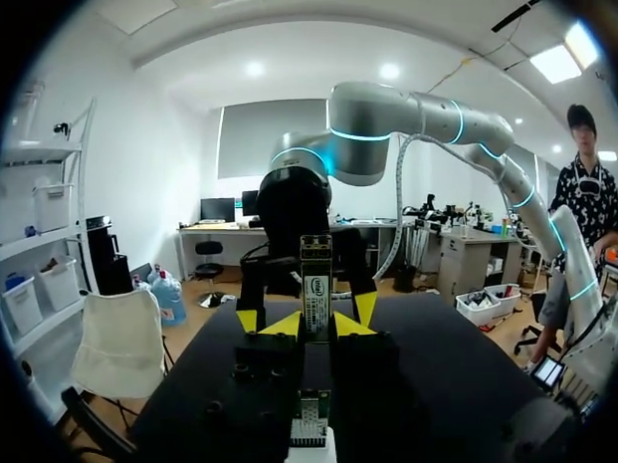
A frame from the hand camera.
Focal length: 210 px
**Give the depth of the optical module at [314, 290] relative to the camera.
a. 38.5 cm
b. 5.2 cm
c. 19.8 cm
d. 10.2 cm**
d

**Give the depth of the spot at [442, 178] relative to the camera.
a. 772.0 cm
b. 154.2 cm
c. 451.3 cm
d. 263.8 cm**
d

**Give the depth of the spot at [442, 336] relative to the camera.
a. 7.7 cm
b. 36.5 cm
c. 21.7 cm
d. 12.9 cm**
b

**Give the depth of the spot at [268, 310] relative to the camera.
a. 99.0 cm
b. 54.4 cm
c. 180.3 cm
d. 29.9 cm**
b

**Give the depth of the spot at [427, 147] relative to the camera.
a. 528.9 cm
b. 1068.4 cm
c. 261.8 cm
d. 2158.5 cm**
c

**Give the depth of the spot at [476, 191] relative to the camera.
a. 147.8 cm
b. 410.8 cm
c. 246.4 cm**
c

